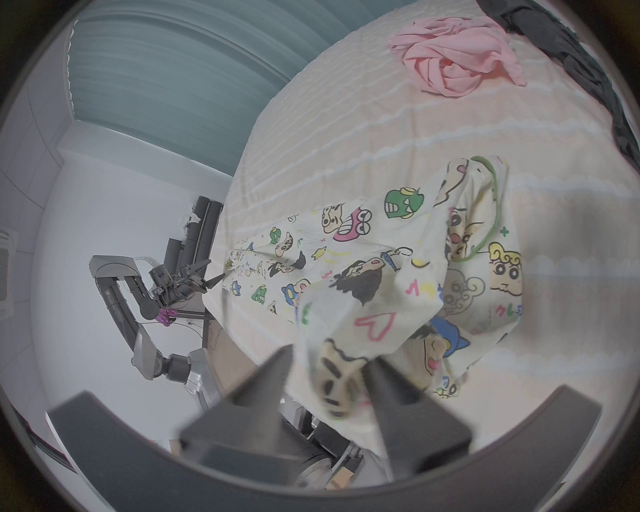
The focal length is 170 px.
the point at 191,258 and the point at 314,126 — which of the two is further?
the point at 191,258

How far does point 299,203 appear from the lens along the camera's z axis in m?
0.33

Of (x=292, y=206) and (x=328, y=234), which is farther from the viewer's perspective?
(x=292, y=206)

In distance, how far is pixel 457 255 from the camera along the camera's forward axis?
11.0 cm

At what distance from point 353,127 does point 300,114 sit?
0.34 meters

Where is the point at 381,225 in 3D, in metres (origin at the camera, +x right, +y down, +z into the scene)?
(0.066, -0.033, 0.177)

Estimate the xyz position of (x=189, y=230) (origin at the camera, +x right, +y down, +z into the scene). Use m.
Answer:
(-1.650, -0.328, 1.870)

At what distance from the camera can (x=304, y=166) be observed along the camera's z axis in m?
0.36

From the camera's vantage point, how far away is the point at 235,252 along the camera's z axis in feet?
1.48

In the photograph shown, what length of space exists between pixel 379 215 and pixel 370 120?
0.20m

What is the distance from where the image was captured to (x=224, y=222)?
0.79 m

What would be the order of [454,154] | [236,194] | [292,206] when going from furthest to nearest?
[236,194] > [292,206] > [454,154]

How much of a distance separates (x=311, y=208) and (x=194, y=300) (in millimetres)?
2558

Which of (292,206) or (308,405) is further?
(292,206)

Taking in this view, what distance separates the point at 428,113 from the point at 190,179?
2.65 m

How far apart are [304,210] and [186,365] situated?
54.4 cm

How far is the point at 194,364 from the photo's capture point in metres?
0.38

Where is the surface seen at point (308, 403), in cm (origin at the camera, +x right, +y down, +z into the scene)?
(-1.7, 21.8, 20.9)

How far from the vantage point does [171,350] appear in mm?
1751

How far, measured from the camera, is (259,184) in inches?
21.52

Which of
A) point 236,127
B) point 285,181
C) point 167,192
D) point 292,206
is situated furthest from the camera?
point 167,192

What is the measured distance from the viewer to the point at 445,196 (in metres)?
0.11

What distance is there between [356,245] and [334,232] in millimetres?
54
